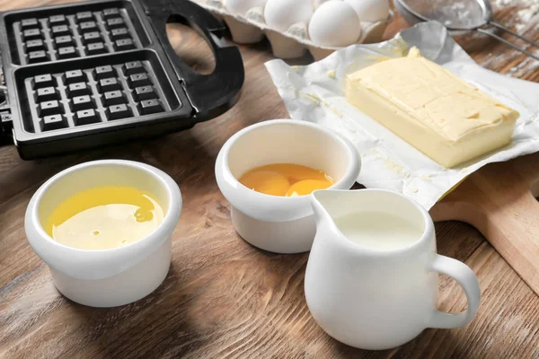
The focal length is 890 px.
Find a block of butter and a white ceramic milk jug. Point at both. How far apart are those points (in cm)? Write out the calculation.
Block of butter: pixel (430, 109), depth ≈ 63.4 cm
White ceramic milk jug: pixel (378, 270), depth ≈ 44.9 cm
Gap across the image ≈ 11.3 cm
Depth gap = 63.4 − 44.9 = 18.5 cm
Total distance = √(gap across the image² + depth gap²) = √(11.3² + 18.5²) = 21.7 cm
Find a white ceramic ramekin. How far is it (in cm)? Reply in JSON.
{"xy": [105, 264], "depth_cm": 47.0}
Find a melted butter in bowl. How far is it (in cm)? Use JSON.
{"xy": [104, 217], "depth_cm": 52.0}
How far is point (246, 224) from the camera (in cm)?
54.5
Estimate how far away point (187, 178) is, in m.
0.611
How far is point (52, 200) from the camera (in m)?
0.513
